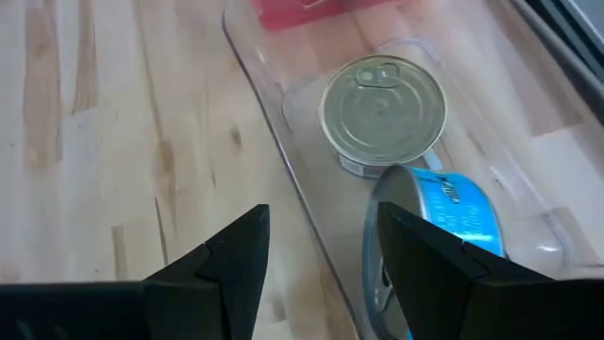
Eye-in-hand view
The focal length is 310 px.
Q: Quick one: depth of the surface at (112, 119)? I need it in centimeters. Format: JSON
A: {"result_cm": 30.2}
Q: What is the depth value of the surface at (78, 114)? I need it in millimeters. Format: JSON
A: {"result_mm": 310}
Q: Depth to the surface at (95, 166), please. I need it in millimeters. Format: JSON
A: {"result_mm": 289}
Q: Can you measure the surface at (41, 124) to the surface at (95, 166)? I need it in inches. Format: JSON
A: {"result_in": 3.5}
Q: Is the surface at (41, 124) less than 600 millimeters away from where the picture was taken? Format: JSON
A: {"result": true}
